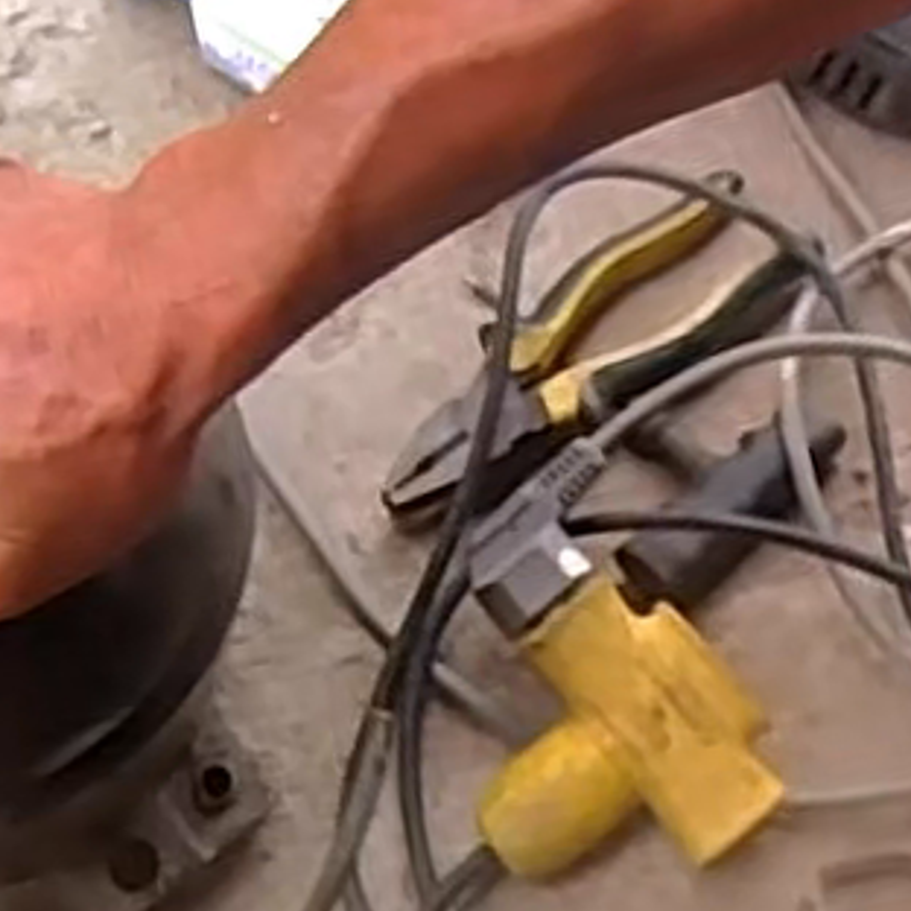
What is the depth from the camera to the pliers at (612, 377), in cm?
62.6
